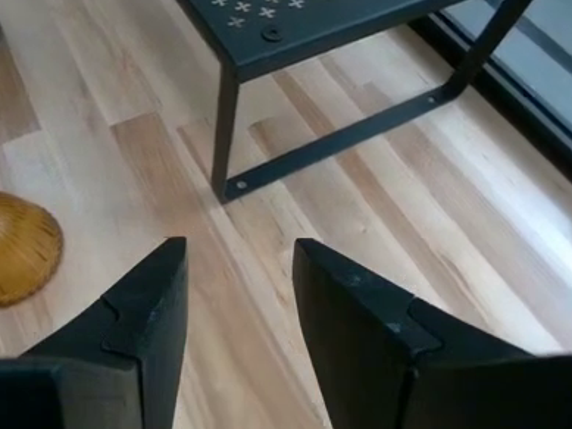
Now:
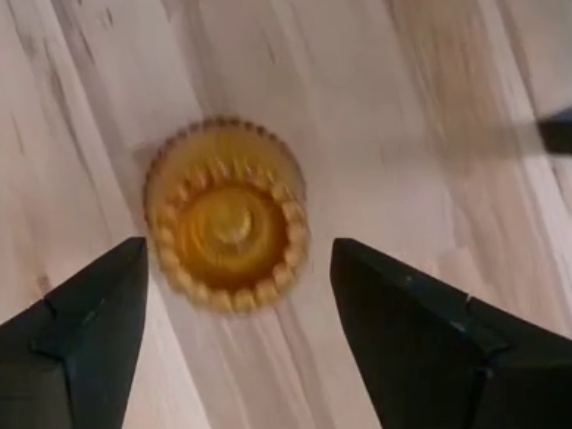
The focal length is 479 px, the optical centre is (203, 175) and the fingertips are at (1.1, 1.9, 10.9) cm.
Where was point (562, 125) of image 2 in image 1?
[227, 187]
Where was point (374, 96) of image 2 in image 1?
[108, 182]
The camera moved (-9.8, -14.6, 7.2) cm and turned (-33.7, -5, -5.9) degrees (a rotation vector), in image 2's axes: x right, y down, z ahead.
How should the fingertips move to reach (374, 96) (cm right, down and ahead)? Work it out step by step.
Same point in image 1: (108, 182)
Lens distortion: small
Without the rotation = (108, 182) rotated by (33.7, 5, 5.9) degrees = (154, -142)
Parallax in y = -142 - 96 = -238 px
Pixels from centre = -142 - 175 = -317 px
Depth = (focal length * move down - pixels from centre * move ahead) / parallax = (479 * (-14.6) - (-317) * 7.2) / (-238) = (-6993.4 - (-2282.4)) / (-238) = -4711 / (-238) = 19.8 cm
Right of the camera = (x - centre x) * depth / focal length = (374 - 203) * 19.8 / 479 = 7.1 cm
Down from the camera = (y - centre y) * depth / focal length = (96 - 175) * 19.8 / 479 = -3.3 cm
From the fingertips = (right, down, depth) - fingertips = (7.1, -3.3, 19.8) - (1.1, 1.9, 10.9) = (6.0, -5.2, 8.9) cm
If I closed now, would that point be between the fingertips? no
